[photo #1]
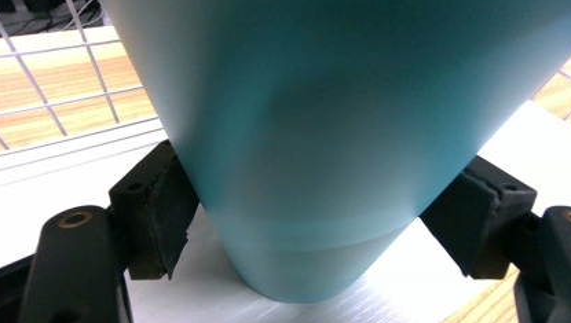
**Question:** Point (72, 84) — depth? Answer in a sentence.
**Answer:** The distance between the camera and point (72, 84) comes out to 20.0 cm.

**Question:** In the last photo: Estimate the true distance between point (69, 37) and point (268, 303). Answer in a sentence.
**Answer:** A straight line from point (69, 37) to point (268, 303) would be 25.4 cm long.

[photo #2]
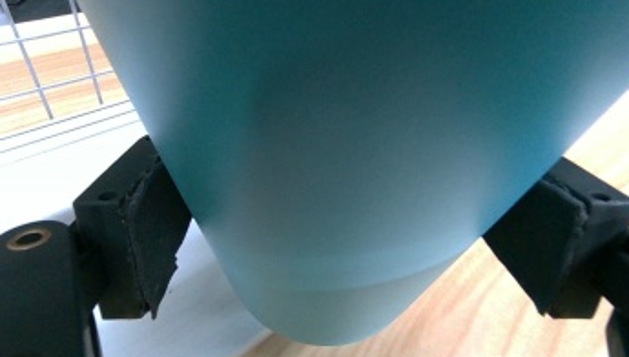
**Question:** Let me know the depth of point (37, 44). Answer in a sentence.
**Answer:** The distance between the lens and point (37, 44) is 26.9 cm.

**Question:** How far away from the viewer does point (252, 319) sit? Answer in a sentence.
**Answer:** In camera coordinates, point (252, 319) has a depth of 15.2 cm.

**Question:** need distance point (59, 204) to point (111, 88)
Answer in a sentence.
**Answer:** As the crow flies, point (59, 204) to point (111, 88) is 9.9 cm.

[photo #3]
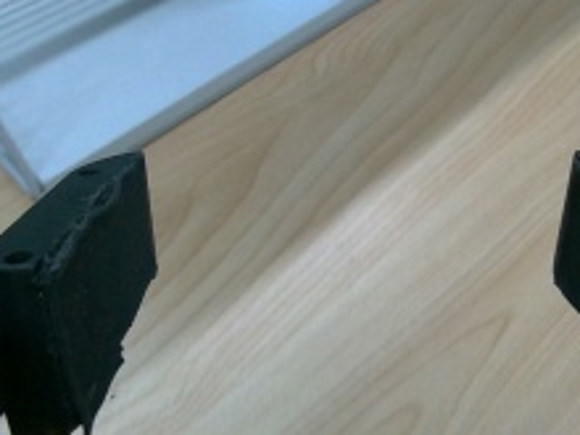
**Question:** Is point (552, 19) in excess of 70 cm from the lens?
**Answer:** nope

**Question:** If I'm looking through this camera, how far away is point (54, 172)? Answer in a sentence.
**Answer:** From where the picture was taken, point (54, 172) is about 25.3 cm away.

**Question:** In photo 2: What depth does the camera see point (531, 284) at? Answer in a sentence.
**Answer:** Measured from the camera, point (531, 284) is 8.6 cm away.

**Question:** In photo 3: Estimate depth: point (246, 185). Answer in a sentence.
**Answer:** The distance between the camera and point (246, 185) comes out to 25.0 cm.

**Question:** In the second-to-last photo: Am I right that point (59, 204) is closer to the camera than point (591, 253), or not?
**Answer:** nope

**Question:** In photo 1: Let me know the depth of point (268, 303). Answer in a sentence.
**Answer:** Along the camera's viewing axis, point (268, 303) is 11.2 cm out.

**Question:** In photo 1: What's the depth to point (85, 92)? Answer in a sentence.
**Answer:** Measured from the camera, point (85, 92) is 19.6 cm away.

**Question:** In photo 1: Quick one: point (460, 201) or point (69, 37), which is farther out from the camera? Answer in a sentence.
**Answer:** In terms of distance to the camera, between point (69, 37) and point (460, 201) the larger belongs to point (69, 37).

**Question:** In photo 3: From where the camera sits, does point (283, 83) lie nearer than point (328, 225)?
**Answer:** nope

